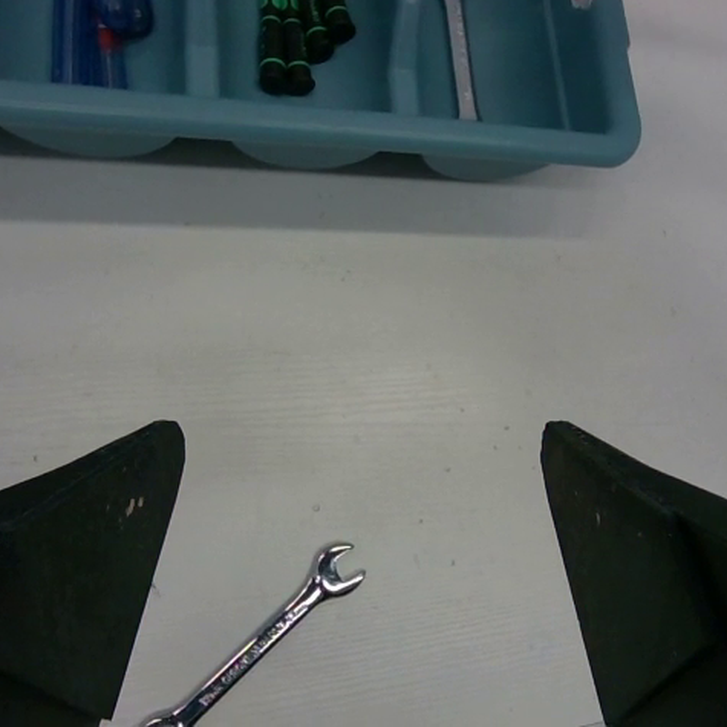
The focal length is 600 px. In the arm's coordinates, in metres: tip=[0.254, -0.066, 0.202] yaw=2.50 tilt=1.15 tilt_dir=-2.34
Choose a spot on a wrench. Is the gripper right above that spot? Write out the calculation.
Wrench: pixel (323, 585)
Spot straight below the gripper: (276, 484)
Offset right in the picture ≈ 0.028 m
Offset up in the picture ≈ -0.056 m
Picture right, in the arm's axes = (cos(yaw), sin(yaw)) = (cos(2.50), sin(2.50)) = (-0.801, 0.598)
Picture up, in the arm's axes = (-sin(yaw), cos(yaw)) = (-0.598, -0.801)
Move = offset right × picture right + offset up × picture up = 0.028 × (-0.801, 0.598) + (-0.056) × (-0.598, -0.801) = (0.011, 0.062) m
Target = tip + move = (0.254, -0.066) + (0.011, 0.062) = (0.265, -0.004) m
Length of the move = √(0.011² + 0.062²) = 0.063 m
Lined up (within 0.02 m)? 0.063 ≥ 0.02, so no
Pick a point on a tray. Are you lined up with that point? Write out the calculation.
Tray: pixel (554, 91)
Spot straight below the gripper: (276, 484)
Offset right in the picture ≈ 0.172 m
Offset up in the picture ≈ 0.262 m
Picture right, in the arm's axes = (cos(yaw), sin(yaw)) = (cos(2.50), sin(2.50)) = (-0.801, 0.598)
Picture up, in the arm's axes = (-sin(yaw), cos(yaw)) = (-0.598, -0.801)
Move = offset right × picture right + offset up × picture up = 0.172 × (-0.801, 0.598) + 0.262 × (-0.598, -0.801) = (-0.294, -0.107) m
Target = tip + move = (0.254, -0.066) + (-0.294, -0.107) = (-0.040, -0.173) m
Length of the move = √((-0.294)² + (-0.107)²) = 0.313 m
Lined up (within 0.02 m)? 0.313 ≥ 0.02, so no
